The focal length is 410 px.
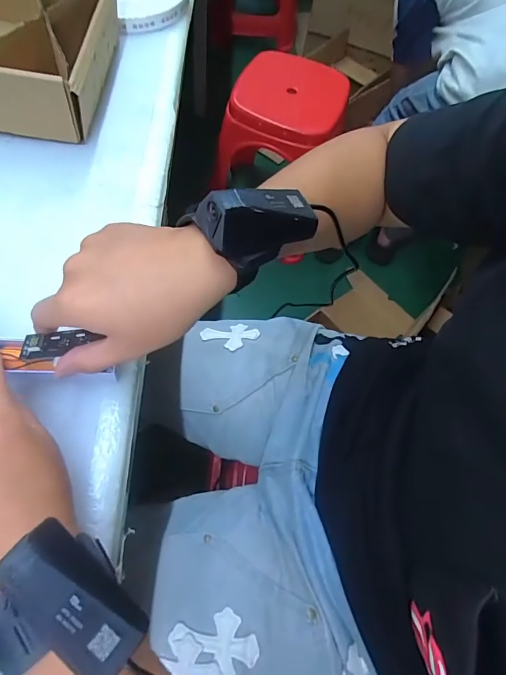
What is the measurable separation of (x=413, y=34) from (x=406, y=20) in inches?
1.79

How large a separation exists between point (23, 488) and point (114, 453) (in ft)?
0.28

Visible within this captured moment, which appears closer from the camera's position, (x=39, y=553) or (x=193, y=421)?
(x=39, y=553)

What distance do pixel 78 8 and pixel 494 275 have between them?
0.48 meters

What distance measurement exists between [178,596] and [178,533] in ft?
0.19

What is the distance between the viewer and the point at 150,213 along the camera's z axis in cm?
38.8

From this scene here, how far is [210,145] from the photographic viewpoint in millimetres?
1387

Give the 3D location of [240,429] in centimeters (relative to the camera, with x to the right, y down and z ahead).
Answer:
(-1.8, 10.8, 51.6)

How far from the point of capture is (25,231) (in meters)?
0.37

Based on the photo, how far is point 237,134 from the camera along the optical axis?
2.994ft

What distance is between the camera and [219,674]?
0.39 m

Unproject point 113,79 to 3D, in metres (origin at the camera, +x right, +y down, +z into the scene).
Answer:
(-0.164, -0.302, 0.438)

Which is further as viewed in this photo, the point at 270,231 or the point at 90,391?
the point at 90,391

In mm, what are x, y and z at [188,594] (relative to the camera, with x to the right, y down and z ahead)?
(-63, 236, 407)

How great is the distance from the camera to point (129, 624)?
195 millimetres

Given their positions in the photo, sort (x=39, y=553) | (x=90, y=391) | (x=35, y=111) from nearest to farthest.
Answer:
(x=39, y=553)
(x=90, y=391)
(x=35, y=111)

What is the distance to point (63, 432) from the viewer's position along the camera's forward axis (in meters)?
0.31

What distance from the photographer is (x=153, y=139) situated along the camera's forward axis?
422 millimetres

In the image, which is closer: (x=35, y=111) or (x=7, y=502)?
(x=7, y=502)

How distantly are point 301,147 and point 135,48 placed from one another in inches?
20.78

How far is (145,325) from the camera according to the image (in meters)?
0.25

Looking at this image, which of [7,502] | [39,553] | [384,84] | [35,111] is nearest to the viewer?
[39,553]

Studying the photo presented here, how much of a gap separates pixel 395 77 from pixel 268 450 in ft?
4.21
